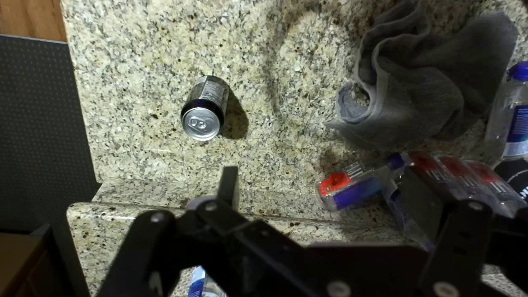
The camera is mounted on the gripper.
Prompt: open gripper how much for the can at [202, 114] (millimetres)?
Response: 58 millimetres.

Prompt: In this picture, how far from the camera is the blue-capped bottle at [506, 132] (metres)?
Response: 0.538 metres.

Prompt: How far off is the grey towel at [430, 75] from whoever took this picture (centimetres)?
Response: 46.9 centimetres.

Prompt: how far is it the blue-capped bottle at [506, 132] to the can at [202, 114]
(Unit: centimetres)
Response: 52.9 centimetres.

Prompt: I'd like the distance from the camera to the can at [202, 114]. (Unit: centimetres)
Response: 42.8 centimetres.

